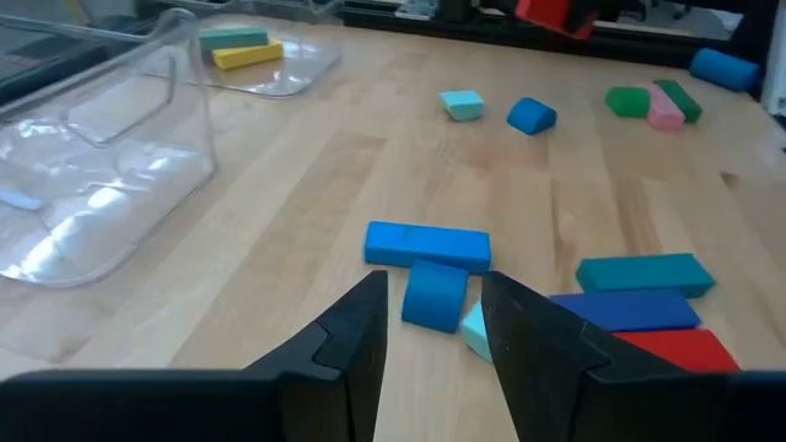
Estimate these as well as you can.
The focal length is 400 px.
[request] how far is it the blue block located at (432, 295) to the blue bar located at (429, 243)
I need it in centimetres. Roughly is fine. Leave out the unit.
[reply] 4
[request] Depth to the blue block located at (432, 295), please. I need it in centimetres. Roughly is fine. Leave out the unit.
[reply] 21
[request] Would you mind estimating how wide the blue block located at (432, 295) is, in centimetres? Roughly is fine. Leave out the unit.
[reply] 3
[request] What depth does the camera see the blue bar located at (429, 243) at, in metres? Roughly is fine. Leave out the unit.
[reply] 0.24
